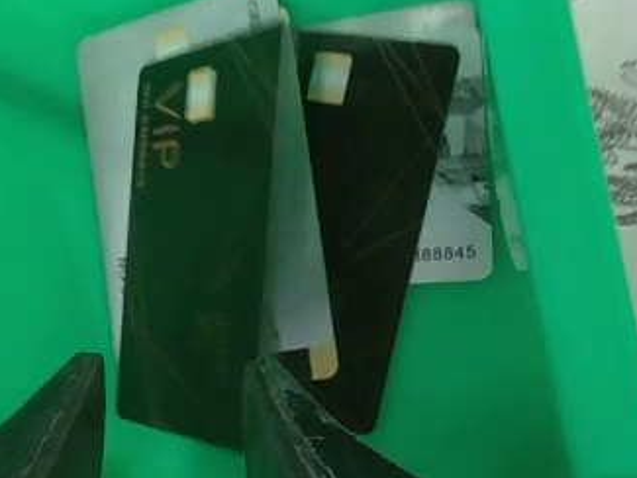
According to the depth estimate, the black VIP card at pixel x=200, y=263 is 7.2 in from the camera.
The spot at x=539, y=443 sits 7.0 in from the camera.
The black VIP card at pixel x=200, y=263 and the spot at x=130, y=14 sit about 2.6 in from each other.
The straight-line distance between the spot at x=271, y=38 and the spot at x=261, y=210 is 1.5 in.
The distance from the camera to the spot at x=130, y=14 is 7.9 in.
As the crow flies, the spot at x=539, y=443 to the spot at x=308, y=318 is 2.1 in.
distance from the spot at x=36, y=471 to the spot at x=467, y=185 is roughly 4.8 in
